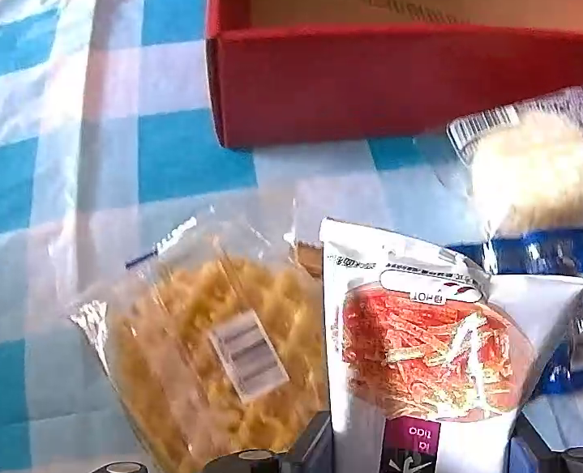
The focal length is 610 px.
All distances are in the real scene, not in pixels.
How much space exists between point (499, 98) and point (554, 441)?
0.17 metres

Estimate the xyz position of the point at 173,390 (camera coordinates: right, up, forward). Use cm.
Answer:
(-4.1, -5.1, 19.9)

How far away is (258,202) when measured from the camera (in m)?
0.28

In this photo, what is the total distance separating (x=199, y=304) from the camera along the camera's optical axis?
208 millimetres

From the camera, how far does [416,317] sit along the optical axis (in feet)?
0.45

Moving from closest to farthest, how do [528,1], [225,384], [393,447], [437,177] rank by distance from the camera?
[393,447] → [225,384] → [437,177] → [528,1]

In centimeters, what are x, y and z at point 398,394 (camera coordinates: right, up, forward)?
(2.3, -3.5, 13.1)

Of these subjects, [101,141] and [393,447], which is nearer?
[393,447]

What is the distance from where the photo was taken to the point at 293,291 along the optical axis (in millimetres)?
207

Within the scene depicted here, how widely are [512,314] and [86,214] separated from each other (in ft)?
0.68

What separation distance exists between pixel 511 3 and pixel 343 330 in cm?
31.7

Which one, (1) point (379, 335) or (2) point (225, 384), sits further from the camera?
(2) point (225, 384)

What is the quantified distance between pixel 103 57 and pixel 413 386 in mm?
280

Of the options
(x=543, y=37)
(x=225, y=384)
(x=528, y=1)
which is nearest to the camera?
(x=225, y=384)

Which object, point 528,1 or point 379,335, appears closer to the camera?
point 379,335

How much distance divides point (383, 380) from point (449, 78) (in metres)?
0.18

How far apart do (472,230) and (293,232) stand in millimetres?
82

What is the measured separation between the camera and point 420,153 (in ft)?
0.97

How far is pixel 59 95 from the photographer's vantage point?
0.31 m

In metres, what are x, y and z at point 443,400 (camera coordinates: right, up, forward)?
(0.033, -0.036, 0.128)

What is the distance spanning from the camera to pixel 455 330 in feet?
0.43

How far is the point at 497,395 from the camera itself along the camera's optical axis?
0.12m

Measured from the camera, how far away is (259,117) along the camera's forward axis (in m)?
0.28
